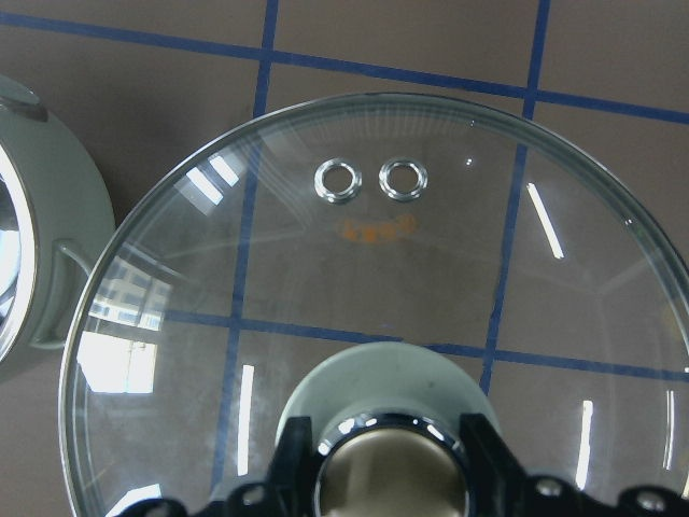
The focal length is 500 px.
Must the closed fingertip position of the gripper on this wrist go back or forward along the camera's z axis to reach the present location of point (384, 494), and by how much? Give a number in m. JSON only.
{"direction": "back", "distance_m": 0.035}

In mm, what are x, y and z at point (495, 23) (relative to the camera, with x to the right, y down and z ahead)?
(126, -202, 431)

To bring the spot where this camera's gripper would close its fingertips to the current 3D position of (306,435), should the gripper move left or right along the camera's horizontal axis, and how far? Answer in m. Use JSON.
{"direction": "left", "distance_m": 0.024}

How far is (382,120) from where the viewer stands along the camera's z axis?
0.194m

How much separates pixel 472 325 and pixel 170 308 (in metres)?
0.265

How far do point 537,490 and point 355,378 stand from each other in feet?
0.194

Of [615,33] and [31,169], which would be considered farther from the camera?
[615,33]

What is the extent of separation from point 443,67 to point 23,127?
1.068ft

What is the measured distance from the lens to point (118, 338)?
0.677 feet

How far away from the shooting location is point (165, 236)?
20.7 cm

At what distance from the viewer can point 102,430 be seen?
20.0 centimetres

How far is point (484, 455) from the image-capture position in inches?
4.90

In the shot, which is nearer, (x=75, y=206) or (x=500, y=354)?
(x=75, y=206)

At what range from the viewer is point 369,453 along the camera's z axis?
126mm

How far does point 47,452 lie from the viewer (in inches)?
18.01

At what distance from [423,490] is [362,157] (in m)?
0.130

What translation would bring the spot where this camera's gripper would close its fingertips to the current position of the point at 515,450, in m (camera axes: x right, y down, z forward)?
(0.135, 0.114, 0.282)

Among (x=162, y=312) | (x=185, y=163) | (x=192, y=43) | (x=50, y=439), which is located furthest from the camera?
(x=50, y=439)

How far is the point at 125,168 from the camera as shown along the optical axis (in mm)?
433

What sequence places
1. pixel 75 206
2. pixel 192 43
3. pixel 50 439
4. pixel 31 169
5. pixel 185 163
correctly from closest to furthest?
pixel 185 163 → pixel 31 169 → pixel 75 206 → pixel 192 43 → pixel 50 439

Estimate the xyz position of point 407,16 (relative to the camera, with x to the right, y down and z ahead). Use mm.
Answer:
(49, -206, 428)

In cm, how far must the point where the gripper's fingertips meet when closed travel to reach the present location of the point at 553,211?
11.5

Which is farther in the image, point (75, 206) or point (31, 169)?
point (75, 206)

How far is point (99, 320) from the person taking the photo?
7.83 inches

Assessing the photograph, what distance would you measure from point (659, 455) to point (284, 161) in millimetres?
201

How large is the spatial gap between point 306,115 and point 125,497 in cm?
17.1

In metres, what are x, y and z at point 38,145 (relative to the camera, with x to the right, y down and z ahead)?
(-0.210, -0.073, 0.332)
